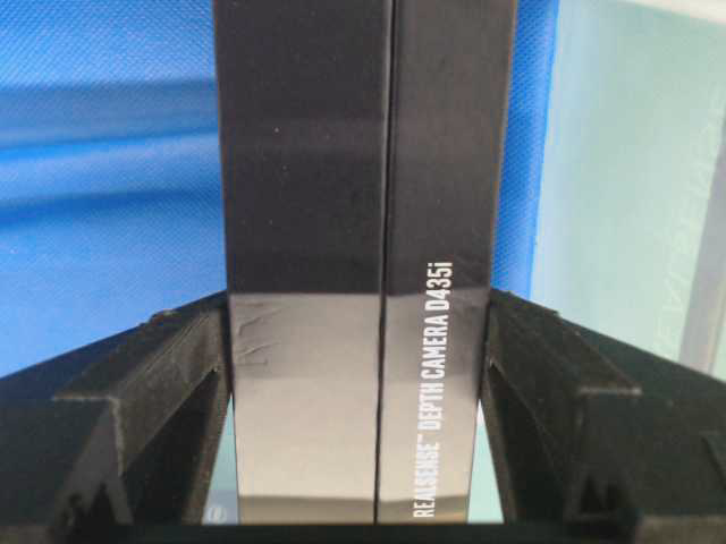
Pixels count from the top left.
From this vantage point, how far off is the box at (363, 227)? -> 0.133 m
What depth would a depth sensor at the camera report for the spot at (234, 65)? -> 0.123 m
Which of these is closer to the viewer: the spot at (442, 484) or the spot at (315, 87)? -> the spot at (315, 87)
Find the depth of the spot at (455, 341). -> 0.143 m
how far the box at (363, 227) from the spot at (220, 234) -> 0.113 m
